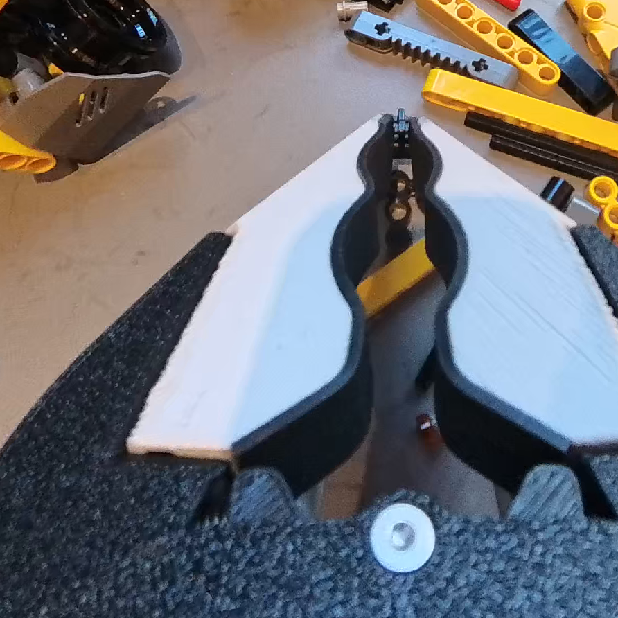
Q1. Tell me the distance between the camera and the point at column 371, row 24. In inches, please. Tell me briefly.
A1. 6.1 inches from the camera.

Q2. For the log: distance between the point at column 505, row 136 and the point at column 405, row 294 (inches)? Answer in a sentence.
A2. I'd say 2.1 inches.

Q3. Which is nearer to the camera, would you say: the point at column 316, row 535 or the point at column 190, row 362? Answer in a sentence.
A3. The point at column 316, row 535 is the nearer one.

